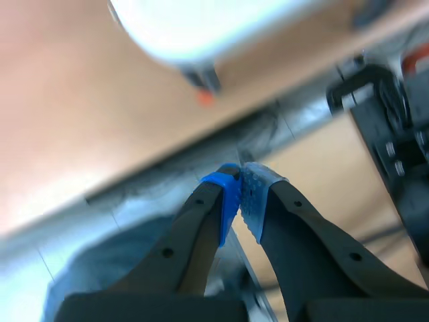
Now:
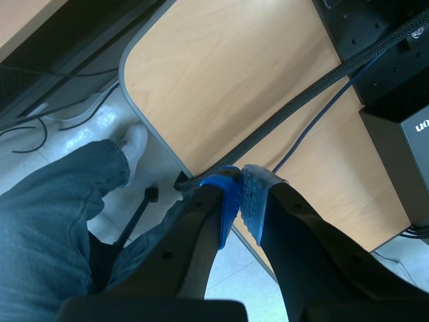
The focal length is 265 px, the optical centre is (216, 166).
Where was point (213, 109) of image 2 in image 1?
hidden
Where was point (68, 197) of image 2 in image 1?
[132, 265]
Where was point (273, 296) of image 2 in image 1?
out of view
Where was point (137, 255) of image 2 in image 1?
out of view
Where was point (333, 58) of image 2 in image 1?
[394, 216]
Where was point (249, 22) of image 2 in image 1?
[327, 179]
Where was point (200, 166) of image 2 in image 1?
[267, 279]
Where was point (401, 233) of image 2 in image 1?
out of view
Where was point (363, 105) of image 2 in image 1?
[421, 260]
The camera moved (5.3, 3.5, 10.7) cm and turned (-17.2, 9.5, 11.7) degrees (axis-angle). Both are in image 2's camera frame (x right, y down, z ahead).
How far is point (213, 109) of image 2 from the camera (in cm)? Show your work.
Same point in image 1: hidden, so can't triangulate
Estimated depth ≈ 33.5 cm
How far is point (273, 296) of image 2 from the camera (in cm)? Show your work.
Same point in image 1: out of view, so can't triangulate
Estimated depth ≈ 143.5 cm
